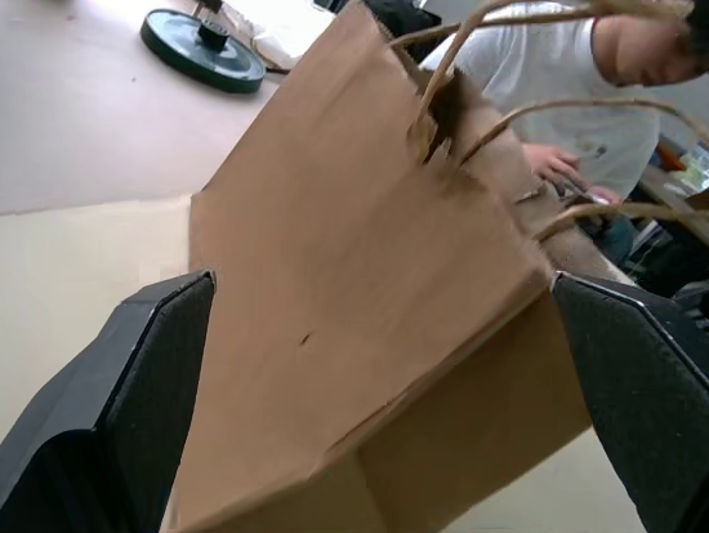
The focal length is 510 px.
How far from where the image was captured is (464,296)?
13.6 centimetres

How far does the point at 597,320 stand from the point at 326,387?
0.298 ft

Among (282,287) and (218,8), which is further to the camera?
(218,8)

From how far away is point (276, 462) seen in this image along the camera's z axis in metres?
0.159

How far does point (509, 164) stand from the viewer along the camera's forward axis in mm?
153

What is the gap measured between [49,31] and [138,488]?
43.3 centimetres

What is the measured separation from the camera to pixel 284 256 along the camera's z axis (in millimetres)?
210

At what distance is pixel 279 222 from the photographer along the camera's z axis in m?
0.224

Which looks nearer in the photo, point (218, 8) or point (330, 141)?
point (330, 141)

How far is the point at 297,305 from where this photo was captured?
0.620ft

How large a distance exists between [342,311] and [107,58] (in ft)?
1.155

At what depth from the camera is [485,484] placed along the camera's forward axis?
16.8 centimetres

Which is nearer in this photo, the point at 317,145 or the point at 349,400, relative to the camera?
the point at 349,400

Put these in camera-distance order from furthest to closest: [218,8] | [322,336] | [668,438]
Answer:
[218,8] > [322,336] > [668,438]

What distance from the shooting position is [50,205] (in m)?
0.258

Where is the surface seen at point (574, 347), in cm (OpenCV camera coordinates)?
(4.3, 1.6, 10.0)

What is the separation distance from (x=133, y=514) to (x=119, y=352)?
2.1 cm

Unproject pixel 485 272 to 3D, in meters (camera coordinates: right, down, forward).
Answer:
(0.034, 0.002, 0.134)

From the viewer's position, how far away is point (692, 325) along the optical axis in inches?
2.96

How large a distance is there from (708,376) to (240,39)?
1.946ft

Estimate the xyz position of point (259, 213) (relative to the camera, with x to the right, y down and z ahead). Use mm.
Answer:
(-45, -25, 242)

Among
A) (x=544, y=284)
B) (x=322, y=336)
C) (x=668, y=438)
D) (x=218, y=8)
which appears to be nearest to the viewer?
(x=668, y=438)

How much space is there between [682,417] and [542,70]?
0.937 meters
